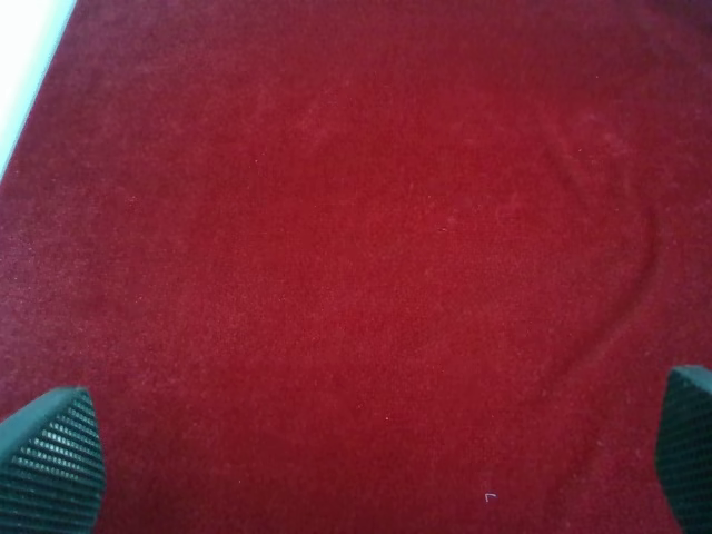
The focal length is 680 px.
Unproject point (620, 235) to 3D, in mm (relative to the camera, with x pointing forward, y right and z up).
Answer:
(434, 166, 21)

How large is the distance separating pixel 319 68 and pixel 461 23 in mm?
123

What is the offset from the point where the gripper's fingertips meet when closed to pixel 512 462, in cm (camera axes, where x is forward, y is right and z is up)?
(23.4, 7.5, -7.3)

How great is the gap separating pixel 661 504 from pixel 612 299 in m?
0.12

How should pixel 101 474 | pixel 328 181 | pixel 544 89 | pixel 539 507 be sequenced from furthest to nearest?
1. pixel 544 89
2. pixel 328 181
3. pixel 539 507
4. pixel 101 474

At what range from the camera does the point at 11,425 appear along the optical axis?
10.2cm

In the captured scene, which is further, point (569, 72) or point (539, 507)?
point (569, 72)

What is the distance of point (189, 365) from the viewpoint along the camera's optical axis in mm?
385

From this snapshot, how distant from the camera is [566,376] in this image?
38.1cm

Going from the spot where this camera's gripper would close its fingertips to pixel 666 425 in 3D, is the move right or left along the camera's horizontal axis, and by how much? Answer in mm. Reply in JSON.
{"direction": "right", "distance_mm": 48}

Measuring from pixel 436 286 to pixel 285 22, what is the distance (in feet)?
0.89

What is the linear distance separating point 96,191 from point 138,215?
37 millimetres

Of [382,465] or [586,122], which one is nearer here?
[382,465]

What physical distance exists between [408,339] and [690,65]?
12.69 inches

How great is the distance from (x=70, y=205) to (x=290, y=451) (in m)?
0.23

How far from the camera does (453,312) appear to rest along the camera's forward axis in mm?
404

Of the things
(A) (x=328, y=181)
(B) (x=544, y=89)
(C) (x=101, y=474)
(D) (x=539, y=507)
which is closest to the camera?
(C) (x=101, y=474)

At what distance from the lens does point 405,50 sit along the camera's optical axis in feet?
1.74

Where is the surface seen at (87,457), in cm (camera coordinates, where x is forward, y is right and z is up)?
(11.5, -4.6, -3.2)

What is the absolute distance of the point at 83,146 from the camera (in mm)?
478

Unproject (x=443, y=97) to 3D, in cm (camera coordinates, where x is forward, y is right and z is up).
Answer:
(50.2, 6.2, 12.6)

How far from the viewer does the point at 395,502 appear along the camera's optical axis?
34.3 centimetres

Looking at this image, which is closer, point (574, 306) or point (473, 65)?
point (574, 306)

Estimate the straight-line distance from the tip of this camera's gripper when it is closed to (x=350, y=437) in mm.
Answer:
249

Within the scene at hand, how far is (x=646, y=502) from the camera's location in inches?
13.51

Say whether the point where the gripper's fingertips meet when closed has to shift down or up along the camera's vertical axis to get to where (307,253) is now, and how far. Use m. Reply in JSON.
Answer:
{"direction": "up", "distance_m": 0.037}

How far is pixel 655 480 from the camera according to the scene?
34.9cm
